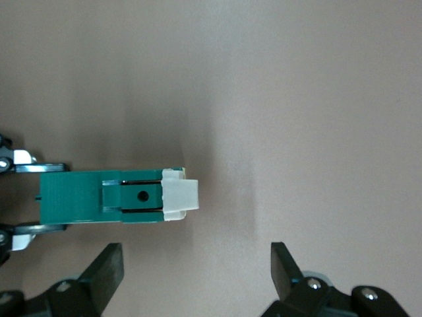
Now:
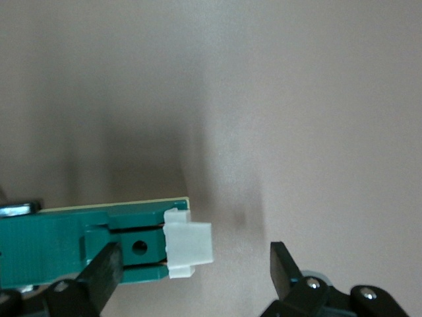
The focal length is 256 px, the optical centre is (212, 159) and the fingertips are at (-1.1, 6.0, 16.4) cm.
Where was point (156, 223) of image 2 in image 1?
[156, 178]
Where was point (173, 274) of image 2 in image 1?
[167, 217]
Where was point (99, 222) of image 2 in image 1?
[114, 178]
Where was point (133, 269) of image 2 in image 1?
[137, 212]
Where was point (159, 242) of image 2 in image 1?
[158, 192]
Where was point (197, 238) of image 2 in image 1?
[186, 190]
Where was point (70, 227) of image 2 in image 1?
[92, 181]
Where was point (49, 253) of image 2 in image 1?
[76, 200]
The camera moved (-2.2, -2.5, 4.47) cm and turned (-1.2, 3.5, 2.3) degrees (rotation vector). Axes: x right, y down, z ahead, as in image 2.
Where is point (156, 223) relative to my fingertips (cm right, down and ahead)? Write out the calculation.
In image 1: (156, 178)
Lens distortion: small
Without the rotation = (156, 178) rotated by (1.2, -3.5, -2.3) degrees = (140, 175)
Disparity in y = 175 - 223 = -48 px
Pixels from centre = 175 - 159 = 16 px
Depth = (focal length * move down - pixels from centre * move ahead) / disparity = (256 * (-2.5) - 16 * 4.47) / (-48) = (-640 - 71.52) / (-48) = -711.52 / (-48) = 14.8 cm
Right of the camera = (x - centre x) * depth / focal length = (156 - 212) * 14.8 / 256 = -3.2 cm
Down from the camera = (y - centre y) * depth / focal length = (223 - 159) * 14.8 / 256 = 3.7 cm
Offset = (right, down, depth) - fingertips = (-3.2, 3.7, 14.8) - (-1.1, 6.0, 16.4) = (-2.1, -2.3, -1.6) cm
Would the fingertips close on that exact spot? no
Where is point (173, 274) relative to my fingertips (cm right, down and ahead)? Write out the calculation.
In image 1: (167, 217)
Lens distortion: small
Without the rotation = (167, 217) rotated by (1.2, -3.5, -2.3) degrees = (153, 214)
Disparity in y = 214 - 274 = -60 px
Pixels from centre = 214 - 159 = 55 px
Depth = (focal length * move down - pixels from centre * move ahead) / disparity = (256 * (-2.5) - 55 * 4.47) / (-60) = (-640 - 245.85) / (-60) = -885.85 / (-60) = 14.8 cm
Right of the camera = (x - centre x) * depth / focal length = (173 - 212) * 14.8 / 256 = -2.3 cm
Down from the camera = (y - centre y) * depth / focal length = (274 - 159) * 14.8 / 256 = 6.6 cm
Offset = (right, down, depth) - fingertips = (-2.3, 6.6, 14.8) - (-1.1, 6.0, 16.4) = (-1.2, 0.6, -1.6) cm
Would the fingertips close on that exact spot? yes
